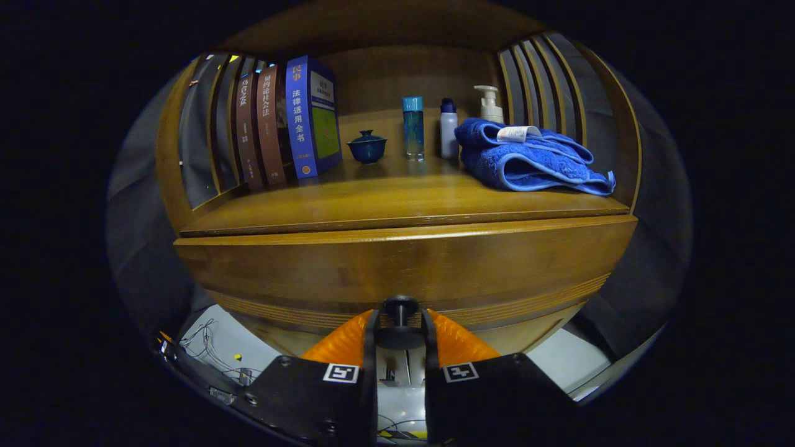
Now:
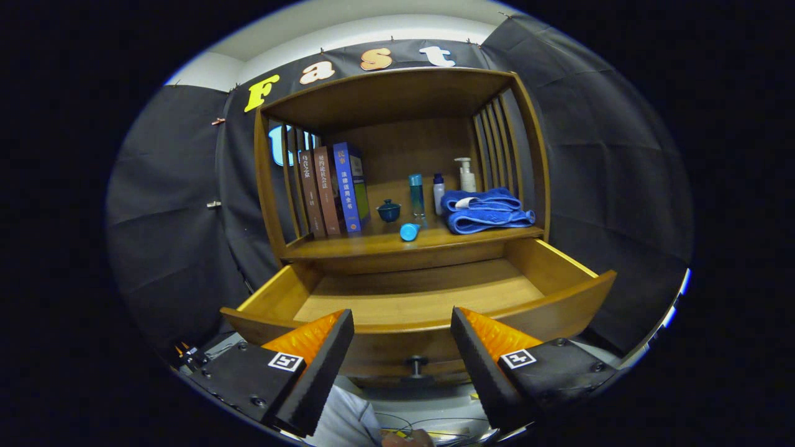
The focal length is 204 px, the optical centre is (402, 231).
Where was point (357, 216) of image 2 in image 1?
[313, 154]
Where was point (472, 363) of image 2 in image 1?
on the gripper
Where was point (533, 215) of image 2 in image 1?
[614, 180]
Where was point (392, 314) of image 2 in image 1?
hidden
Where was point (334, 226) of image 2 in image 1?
[277, 171]
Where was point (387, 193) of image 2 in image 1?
[367, 125]
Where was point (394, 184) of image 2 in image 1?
[379, 114]
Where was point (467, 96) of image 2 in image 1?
[494, 24]
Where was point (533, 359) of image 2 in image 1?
on the gripper
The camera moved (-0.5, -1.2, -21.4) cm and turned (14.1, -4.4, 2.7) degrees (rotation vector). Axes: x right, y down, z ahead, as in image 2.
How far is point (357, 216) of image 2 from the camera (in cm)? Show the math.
In image 1: (313, 154)
Lens distortion: too large to triangulate
Estimated depth ≈ 51.8 cm
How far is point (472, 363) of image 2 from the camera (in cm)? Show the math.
In image 1: it moves with the camera, so can't triangulate
Estimated depth ≈ 8.1 cm
